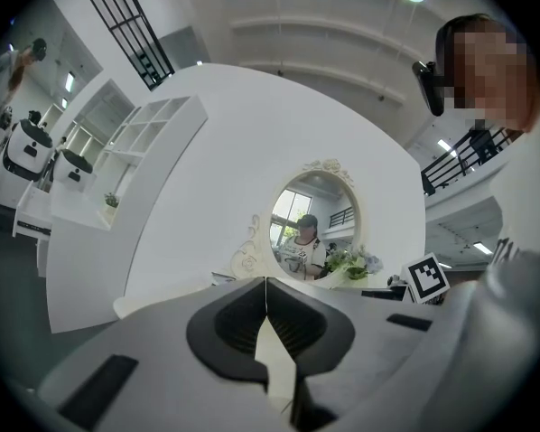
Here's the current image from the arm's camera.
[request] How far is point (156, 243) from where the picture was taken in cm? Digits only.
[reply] 73.0
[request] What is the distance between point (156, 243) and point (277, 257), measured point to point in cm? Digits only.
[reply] 78.2
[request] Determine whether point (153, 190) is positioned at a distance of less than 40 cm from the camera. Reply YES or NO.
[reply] NO
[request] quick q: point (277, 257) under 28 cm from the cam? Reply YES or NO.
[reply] NO
